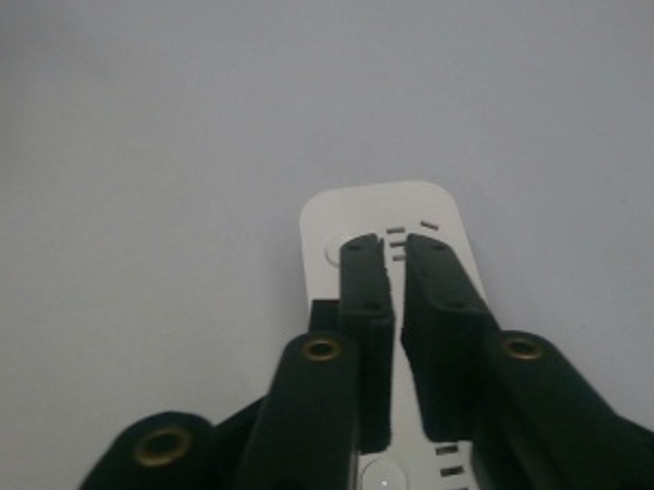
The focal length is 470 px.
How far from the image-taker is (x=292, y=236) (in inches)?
9.04

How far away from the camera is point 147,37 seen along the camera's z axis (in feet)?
1.009

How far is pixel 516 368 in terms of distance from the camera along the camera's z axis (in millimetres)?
62

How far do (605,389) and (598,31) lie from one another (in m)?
0.249

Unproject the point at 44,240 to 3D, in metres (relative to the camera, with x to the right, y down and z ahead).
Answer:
(-0.136, -0.002, 0.229)

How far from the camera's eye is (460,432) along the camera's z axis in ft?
0.242

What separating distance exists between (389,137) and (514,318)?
0.390 ft

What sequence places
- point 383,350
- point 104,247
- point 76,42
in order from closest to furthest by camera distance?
point 383,350 → point 104,247 → point 76,42

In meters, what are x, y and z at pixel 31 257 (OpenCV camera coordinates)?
(-0.139, 0.006, 0.224)

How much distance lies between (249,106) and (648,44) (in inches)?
10.53

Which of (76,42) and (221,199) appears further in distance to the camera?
(76,42)

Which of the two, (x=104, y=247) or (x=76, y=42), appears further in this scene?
(x=76, y=42)

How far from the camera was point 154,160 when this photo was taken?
254 millimetres

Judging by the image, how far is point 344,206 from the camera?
19.9 cm

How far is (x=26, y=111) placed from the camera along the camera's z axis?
0.274 meters

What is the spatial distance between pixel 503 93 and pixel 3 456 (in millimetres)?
304

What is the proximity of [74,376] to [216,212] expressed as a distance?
9.5 cm

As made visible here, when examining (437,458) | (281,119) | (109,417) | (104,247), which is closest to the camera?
(437,458)

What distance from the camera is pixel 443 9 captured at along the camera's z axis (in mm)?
324

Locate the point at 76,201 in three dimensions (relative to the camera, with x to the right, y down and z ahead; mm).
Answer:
(-127, -22, 241)

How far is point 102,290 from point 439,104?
20.7 cm

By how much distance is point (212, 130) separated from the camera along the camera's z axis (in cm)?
26.5
